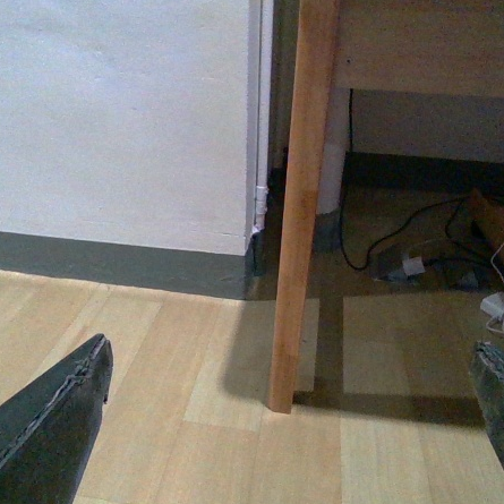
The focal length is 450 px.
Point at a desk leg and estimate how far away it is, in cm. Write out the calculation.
Location: (301, 186)
Edge pixels: (285, 195), (317, 198)
Apparent size = √((317 - 285)² + (198 - 195)²) = 32 px
True size ≈ 3.7 cm
Depth = focal length · true size / apparent size = 450 · 3.7 / 32 = 52.0 cm
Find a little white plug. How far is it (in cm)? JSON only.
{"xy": [500, 306], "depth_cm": 94.4}
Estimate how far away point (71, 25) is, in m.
0.719
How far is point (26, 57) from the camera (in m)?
0.747
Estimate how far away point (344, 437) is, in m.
0.682
